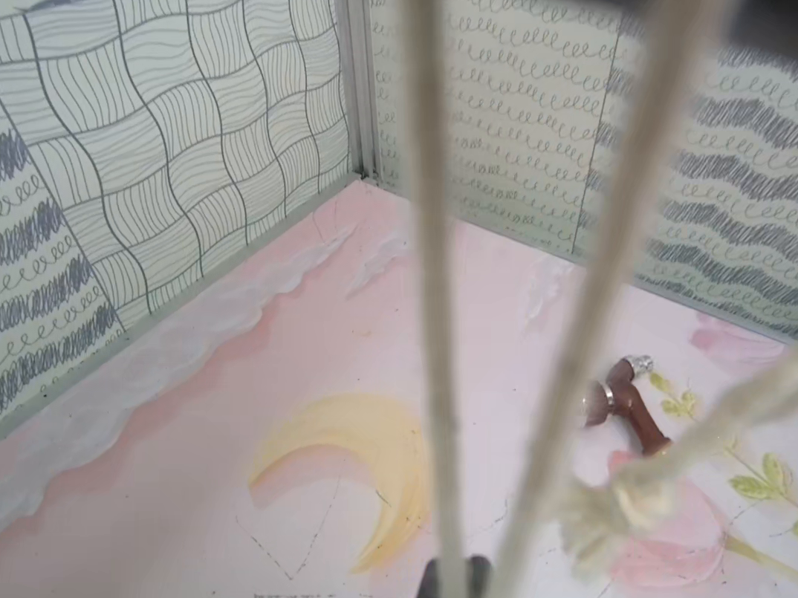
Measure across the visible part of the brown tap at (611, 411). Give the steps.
True size ≈ 5.5 cm
Edge pixels: (585, 418), (645, 404)
Size in the image = √((645 − 585)² + (418 − 404)²) = 62 px
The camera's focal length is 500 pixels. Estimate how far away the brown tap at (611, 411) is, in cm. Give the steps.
Distance = focal length × true size ÷ size in the image = 500 × 5.5 ÷ 62 = 44.4 cm
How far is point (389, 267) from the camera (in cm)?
59.4
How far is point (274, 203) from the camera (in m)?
0.655
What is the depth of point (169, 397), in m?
0.455
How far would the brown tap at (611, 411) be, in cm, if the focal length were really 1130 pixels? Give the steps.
Distance = focal length × true size ÷ size in the image = 1130 × 5.5 ÷ 62 = 100.2 cm
